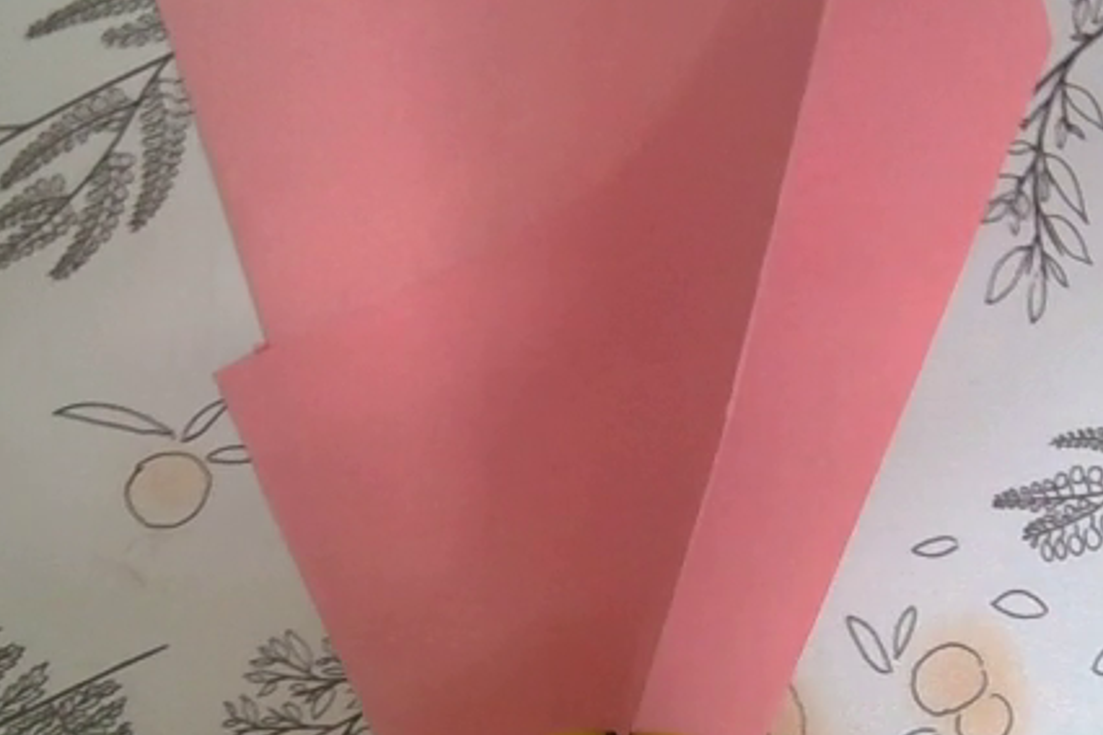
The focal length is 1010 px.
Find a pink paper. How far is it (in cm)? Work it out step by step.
Location: (604, 164)
Edge pixels: (255, 290), (980, 204)
Apparent size = √((980 - 255)² + (290 - 204)²) = 730 px
Physical size ≈ 8.3 cm
Depth = focal length · physical size / apparent size = 1010 · 8.3 / 730 = 11.5 cm
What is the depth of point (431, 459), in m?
0.11
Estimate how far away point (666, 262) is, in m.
0.11
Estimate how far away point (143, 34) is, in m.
0.11
